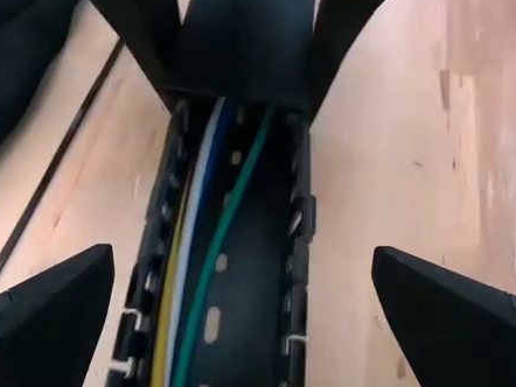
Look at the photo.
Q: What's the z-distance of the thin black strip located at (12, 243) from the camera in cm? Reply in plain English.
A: Close to 16cm.
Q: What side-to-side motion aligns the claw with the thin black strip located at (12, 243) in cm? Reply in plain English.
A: It comes to 10cm to the left.
